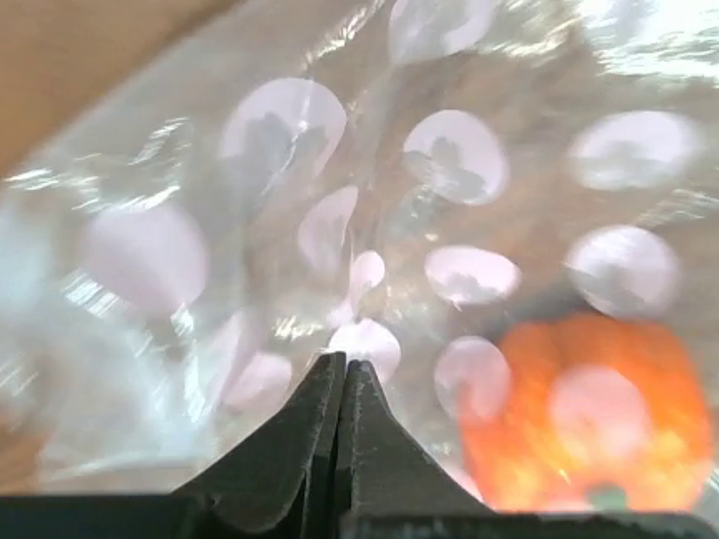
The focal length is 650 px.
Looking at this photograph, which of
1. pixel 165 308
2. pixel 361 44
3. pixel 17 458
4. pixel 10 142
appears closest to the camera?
pixel 361 44

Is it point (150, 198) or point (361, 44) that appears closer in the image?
point (361, 44)

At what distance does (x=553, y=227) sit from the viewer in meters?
0.180

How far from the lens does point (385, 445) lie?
92mm

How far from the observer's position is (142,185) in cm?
17.9

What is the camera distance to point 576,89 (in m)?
0.154

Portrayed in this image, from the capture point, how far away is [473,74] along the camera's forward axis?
0.153 m

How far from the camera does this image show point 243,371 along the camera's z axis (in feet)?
0.699

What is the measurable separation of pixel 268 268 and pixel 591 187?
0.093 meters

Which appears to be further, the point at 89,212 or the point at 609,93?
the point at 89,212

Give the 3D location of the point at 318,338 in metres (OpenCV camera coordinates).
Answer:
(-0.013, 0.022, 0.204)

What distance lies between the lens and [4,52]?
158 mm

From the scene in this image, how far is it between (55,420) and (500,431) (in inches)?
6.50

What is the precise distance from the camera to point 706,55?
0.148 m

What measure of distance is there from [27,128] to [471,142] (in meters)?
0.116

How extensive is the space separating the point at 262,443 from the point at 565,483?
4.78 inches

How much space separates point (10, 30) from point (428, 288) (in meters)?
0.128

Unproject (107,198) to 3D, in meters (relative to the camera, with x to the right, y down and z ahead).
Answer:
(-0.070, -0.020, 0.182)

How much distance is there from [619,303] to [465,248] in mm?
48

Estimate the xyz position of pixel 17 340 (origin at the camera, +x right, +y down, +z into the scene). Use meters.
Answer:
(-0.115, 0.024, 0.220)

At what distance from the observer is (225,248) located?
18.8cm

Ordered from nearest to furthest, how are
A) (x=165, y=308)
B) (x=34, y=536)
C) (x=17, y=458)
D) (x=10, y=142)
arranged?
(x=34, y=536)
(x=10, y=142)
(x=165, y=308)
(x=17, y=458)

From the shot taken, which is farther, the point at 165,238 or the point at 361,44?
the point at 165,238
